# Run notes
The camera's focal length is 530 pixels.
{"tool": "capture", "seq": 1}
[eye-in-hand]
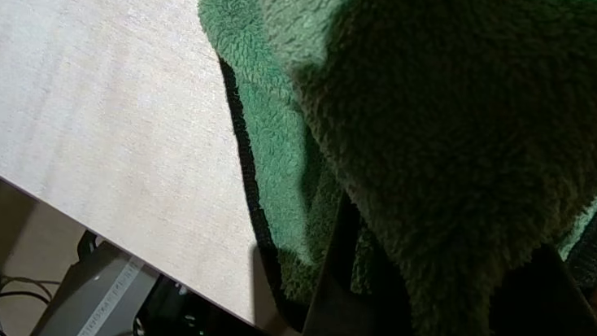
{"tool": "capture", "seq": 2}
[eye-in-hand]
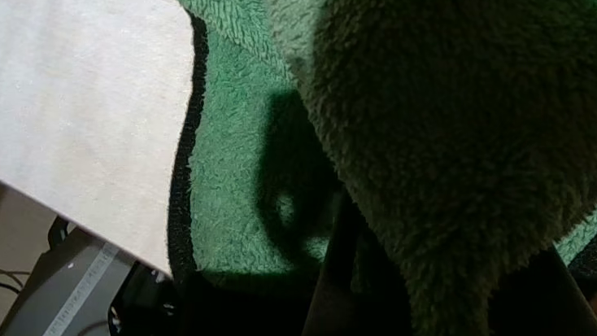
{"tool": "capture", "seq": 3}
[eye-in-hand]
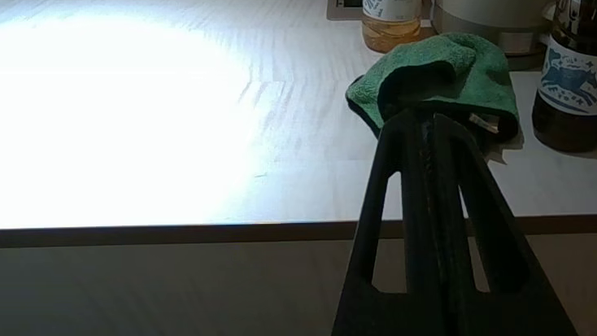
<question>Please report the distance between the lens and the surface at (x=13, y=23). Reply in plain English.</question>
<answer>Around 27 inches.</answer>
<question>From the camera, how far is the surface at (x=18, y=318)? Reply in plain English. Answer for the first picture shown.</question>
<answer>Somewhere near 43 inches.</answer>
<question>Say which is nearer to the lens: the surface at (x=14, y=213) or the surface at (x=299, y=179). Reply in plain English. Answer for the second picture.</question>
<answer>The closer one is the surface at (x=299, y=179).</answer>
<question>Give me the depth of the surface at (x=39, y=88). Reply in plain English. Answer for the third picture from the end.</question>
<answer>Roughly 7 inches from the viewpoint.</answer>
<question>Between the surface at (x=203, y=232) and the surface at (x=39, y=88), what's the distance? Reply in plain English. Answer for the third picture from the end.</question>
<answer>About 3 inches.</answer>
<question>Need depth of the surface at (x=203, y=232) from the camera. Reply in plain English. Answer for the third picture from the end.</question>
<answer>The camera is 7 inches from the surface at (x=203, y=232).</answer>
